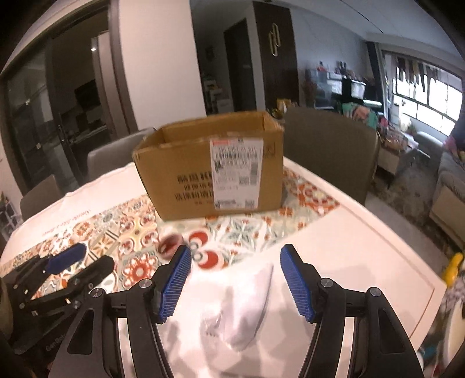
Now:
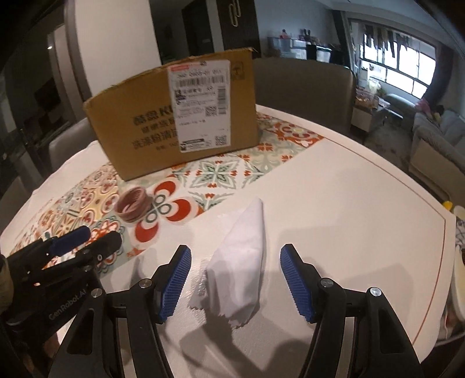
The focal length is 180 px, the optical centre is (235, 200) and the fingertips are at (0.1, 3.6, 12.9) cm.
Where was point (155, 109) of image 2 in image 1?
[197, 173]
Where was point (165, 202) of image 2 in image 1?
[198, 250]
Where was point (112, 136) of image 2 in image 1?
[157, 186]
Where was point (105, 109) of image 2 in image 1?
[152, 164]
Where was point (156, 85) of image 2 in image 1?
[200, 154]
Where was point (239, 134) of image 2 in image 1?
[265, 200]
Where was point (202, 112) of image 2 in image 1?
[236, 180]
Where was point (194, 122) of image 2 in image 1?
[229, 187]
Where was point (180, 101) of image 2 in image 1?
[219, 170]
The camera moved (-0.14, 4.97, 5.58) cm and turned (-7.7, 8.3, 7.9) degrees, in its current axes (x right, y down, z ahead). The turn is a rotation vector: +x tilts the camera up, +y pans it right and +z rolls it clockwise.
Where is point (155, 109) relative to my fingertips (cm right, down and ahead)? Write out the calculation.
Same point in image 1: (197, 173)
Lens distortion: too large to triangulate
Depth by eye: about 18.6 cm
Right of the camera: about -9.8 cm
Down from the camera: about -11.3 cm
Offset = (right, down, depth) - fingertips = (-9.8, -11.3, 18.6) - (0.1, 3.6, 12.9) = (-9.9, -14.9, 5.7) cm
Would the fingertips close on that exact spot? no
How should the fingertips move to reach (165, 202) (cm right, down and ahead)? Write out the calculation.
Same point in image 1: (198, 250)
Lens distortion: too large to triangulate
Depth by eye: about 20.9 cm
Right of the camera: about -8.5 cm
Down from the camera: about 0.2 cm
Offset = (right, down, depth) - fingertips = (-8.5, 0.2, 20.9) - (0.1, 3.6, 12.9) = (-8.6, -3.4, 8.0) cm
Would the fingertips close on that exact spot? no
